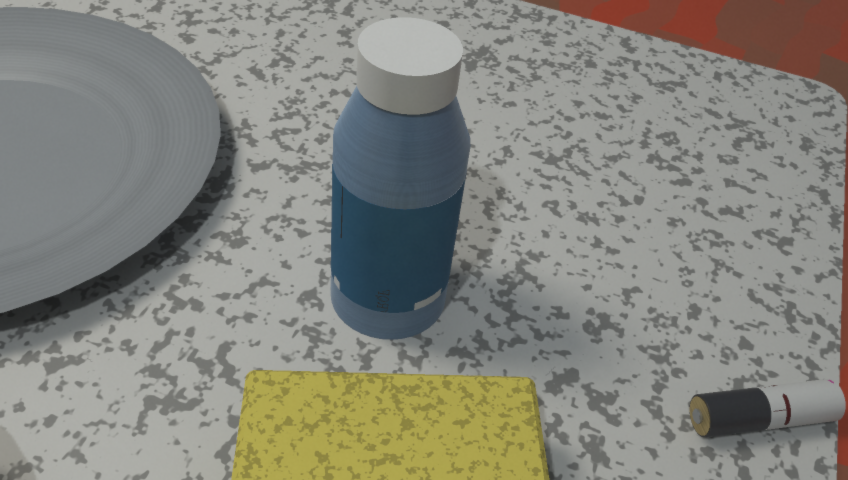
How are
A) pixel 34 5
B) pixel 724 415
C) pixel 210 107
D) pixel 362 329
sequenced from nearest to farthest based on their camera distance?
pixel 724 415 → pixel 362 329 → pixel 210 107 → pixel 34 5

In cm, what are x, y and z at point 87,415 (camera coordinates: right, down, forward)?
(-10.7, 5.6, 26.8)

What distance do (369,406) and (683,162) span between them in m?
0.21

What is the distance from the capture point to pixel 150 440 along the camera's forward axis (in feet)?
0.87

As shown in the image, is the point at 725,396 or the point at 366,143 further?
the point at 725,396

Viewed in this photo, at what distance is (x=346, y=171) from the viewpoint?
0.25 m

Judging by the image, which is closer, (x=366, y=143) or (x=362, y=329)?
(x=366, y=143)

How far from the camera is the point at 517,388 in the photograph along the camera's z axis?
25.3 cm

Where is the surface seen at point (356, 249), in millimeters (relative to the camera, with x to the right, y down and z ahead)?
(-22, 3, 273)

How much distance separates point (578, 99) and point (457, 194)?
17.3 cm

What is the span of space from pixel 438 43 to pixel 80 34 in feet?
0.74

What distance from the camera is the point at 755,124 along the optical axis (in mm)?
414

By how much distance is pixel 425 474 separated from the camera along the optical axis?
230 mm

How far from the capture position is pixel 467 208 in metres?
0.35

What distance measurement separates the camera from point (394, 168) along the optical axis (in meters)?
0.25

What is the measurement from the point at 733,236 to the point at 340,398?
0.643 feet

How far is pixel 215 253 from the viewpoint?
322 mm
